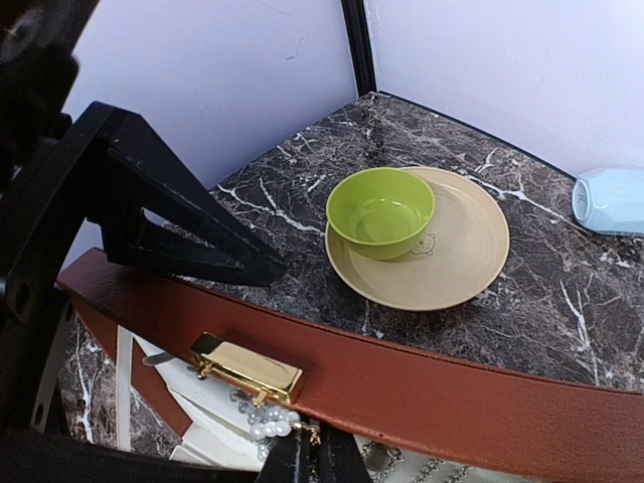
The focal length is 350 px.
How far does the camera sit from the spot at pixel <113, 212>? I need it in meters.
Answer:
0.106 m
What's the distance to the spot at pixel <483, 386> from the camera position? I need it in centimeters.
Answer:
7.4 cm
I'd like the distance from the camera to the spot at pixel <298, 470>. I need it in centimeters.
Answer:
6.3 cm
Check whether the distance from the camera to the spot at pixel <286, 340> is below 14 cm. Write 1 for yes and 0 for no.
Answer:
1
